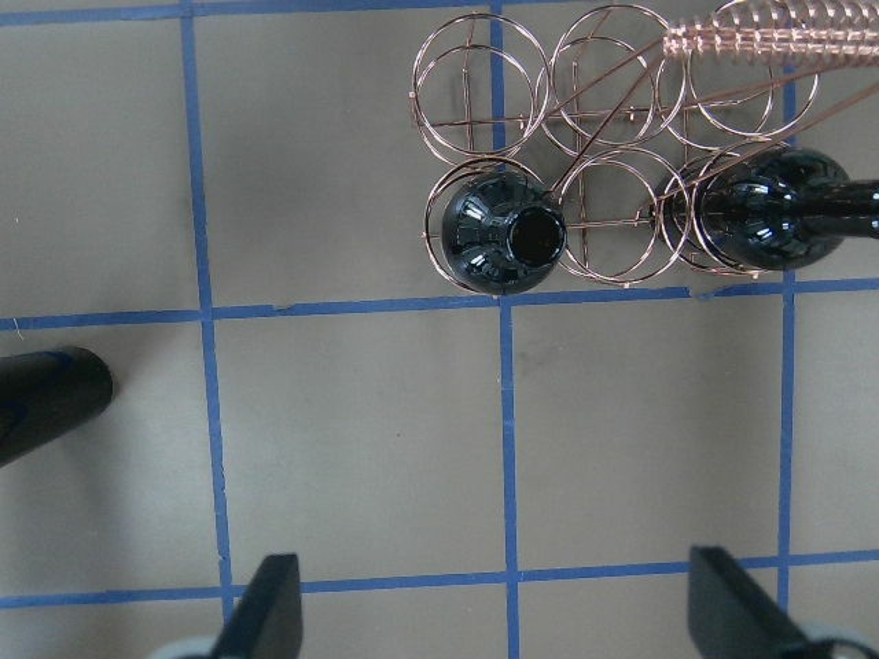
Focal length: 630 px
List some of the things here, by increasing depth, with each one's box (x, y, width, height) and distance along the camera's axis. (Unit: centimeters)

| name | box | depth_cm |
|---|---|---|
| dark glass bottle | [441, 172, 125, 123] | 27.6 |
| dark glass bottle | [694, 146, 185, 124] | 34.7 |
| black cylinder | [0, 347, 114, 120] | 43.2 |

